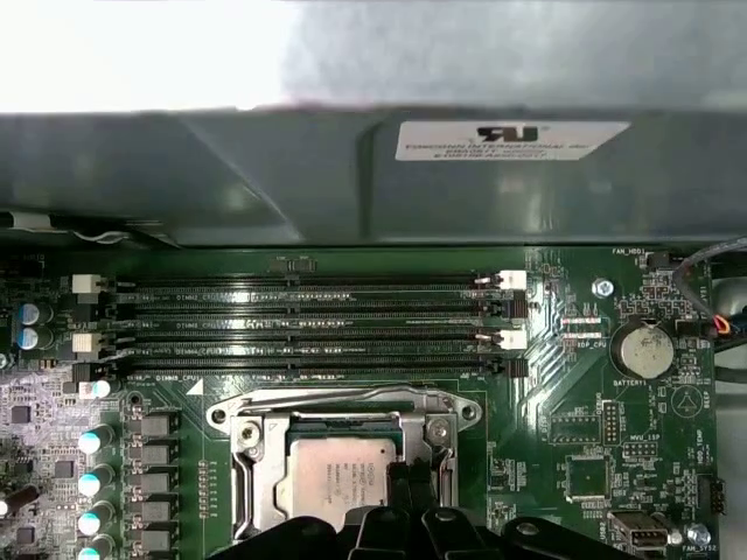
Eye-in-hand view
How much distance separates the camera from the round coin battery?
17.0 cm
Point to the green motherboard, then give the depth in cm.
(584, 445), 17.5 cm
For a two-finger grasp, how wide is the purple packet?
This photo doesn't show any purple packet.
